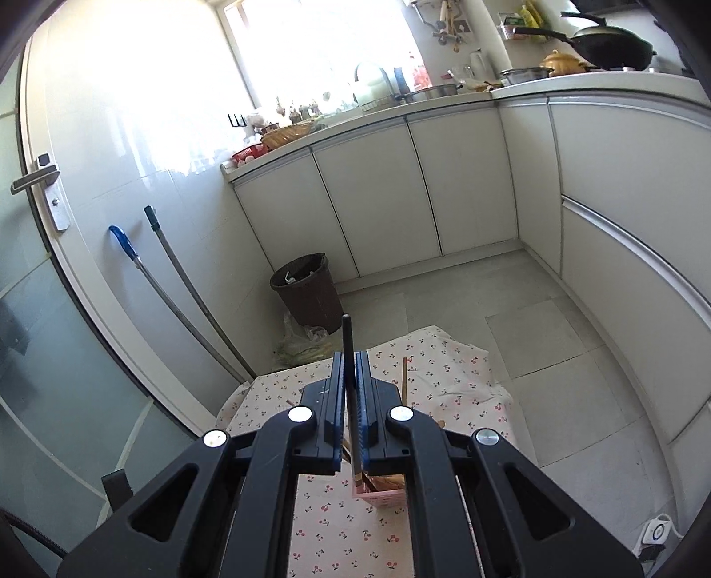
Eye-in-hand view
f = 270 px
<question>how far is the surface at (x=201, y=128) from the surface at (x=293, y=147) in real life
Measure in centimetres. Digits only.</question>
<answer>44.2</answer>
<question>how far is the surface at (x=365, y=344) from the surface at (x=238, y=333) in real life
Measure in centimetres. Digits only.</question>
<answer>48.6</answer>
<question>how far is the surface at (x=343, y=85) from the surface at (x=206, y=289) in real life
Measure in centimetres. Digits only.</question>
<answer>136.5</answer>
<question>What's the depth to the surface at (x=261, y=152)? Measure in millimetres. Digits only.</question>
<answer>1103</answer>
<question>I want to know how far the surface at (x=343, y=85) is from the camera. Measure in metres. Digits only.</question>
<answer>1.273</answer>
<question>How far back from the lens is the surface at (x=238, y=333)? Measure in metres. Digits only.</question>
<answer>0.955</answer>
